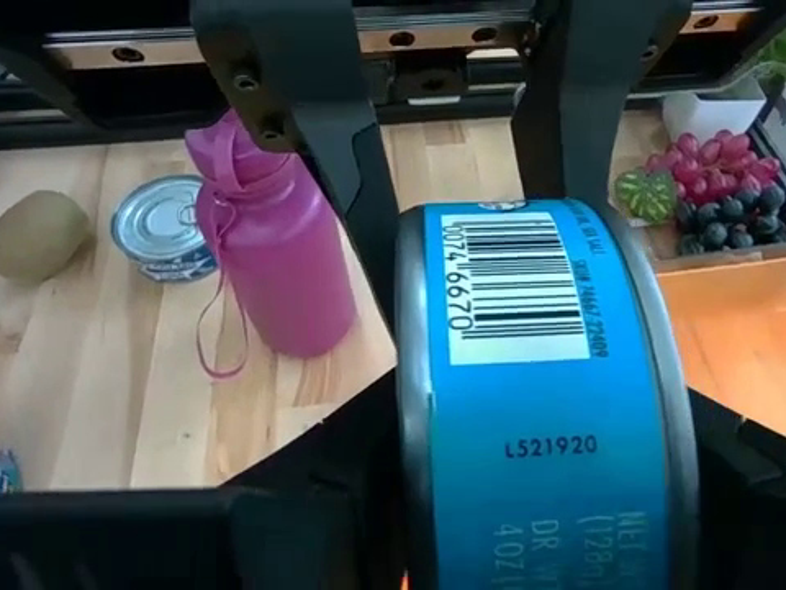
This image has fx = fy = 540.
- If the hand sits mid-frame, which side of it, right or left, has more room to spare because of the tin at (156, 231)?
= right
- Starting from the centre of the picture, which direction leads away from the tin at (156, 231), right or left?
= right
